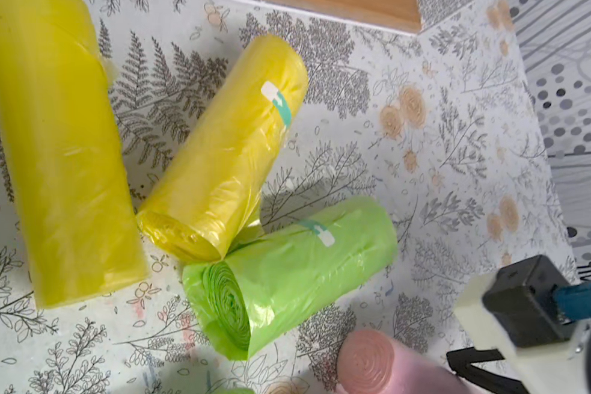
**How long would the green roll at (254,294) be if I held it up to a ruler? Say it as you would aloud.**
Fourteen centimetres

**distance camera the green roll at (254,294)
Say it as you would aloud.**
Twenty-one centimetres

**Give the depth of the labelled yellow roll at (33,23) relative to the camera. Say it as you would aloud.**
Eighteen centimetres

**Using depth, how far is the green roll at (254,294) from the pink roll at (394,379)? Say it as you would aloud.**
Thirteen centimetres

